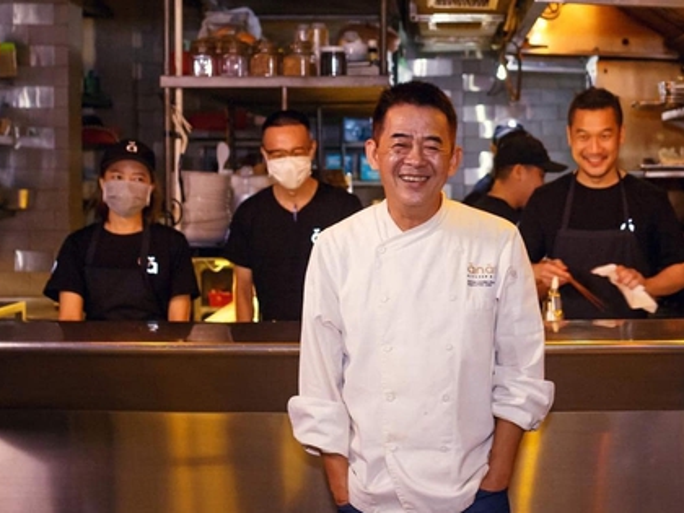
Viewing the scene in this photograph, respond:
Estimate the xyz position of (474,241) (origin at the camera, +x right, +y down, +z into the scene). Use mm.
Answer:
(245, -27, 2114)

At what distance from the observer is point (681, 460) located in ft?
9.06

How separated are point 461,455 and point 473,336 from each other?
219mm

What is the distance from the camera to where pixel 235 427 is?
2811 mm

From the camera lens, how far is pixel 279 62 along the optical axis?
4773mm

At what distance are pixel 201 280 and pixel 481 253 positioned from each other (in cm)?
356

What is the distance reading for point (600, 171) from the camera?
11.5 ft

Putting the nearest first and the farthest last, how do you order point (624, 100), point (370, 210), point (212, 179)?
point (370, 210) → point (212, 179) → point (624, 100)

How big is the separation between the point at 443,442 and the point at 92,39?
690 cm

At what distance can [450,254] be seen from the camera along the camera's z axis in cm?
210

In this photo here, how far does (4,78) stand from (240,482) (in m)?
4.84

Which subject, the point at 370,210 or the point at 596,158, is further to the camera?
the point at 596,158

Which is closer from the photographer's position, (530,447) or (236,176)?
(530,447)

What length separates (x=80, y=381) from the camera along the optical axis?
2.81 metres

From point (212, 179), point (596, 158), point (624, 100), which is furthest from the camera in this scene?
point (624, 100)

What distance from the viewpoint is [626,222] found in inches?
140

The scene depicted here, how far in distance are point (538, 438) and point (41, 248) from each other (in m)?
4.99

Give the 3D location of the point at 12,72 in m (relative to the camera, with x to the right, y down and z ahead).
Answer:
(-1.97, -1.10, 6.93)

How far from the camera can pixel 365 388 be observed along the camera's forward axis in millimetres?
2113

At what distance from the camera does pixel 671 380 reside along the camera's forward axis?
2705 millimetres

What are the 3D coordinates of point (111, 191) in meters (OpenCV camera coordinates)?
(-0.72, -0.20, 3.63)

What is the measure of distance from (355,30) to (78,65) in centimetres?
239
